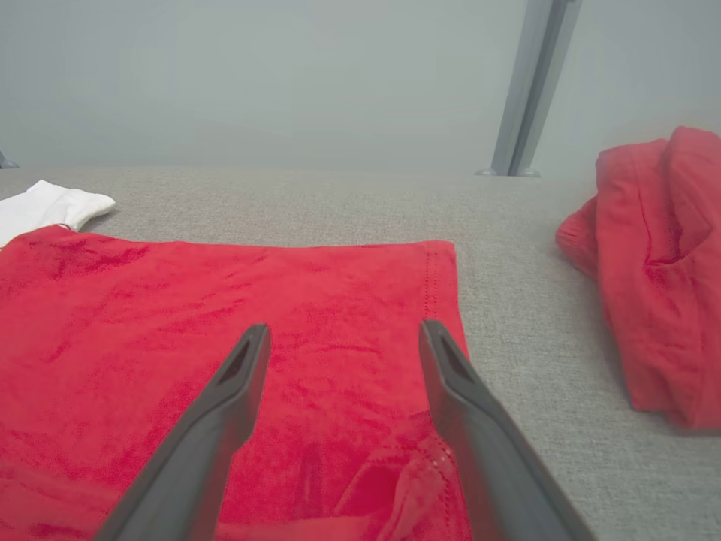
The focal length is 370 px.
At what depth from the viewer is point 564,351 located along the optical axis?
18.7 cm

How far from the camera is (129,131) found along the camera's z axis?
658mm

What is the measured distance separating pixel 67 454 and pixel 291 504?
0.095 meters

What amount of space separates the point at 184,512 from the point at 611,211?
0.768ft

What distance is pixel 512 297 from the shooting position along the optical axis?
21.4 cm

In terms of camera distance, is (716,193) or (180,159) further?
(180,159)

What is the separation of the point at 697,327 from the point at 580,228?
9.6 centimetres

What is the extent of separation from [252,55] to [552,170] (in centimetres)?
50.0

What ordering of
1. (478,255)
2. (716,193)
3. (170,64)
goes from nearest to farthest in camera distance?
(716,193) → (478,255) → (170,64)

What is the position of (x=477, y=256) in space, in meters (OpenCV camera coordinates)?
(0.075, -0.008, 0.244)

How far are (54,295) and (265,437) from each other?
160 mm

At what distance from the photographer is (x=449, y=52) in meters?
0.543

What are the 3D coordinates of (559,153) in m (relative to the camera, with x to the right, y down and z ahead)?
(0.310, -0.182, 0.611)

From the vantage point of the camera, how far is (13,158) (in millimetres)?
717

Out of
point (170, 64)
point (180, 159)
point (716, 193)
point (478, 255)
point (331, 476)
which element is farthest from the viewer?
point (180, 159)

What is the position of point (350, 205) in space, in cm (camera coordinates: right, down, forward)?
(-0.8, -5.1, 29.8)

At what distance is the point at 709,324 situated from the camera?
0.147m

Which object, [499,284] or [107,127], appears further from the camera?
[107,127]

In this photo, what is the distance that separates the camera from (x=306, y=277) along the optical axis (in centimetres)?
22.0

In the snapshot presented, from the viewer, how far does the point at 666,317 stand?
0.153m

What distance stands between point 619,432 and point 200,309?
0.677 ft

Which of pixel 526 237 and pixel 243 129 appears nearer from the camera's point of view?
pixel 526 237

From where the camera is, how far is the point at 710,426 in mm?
146
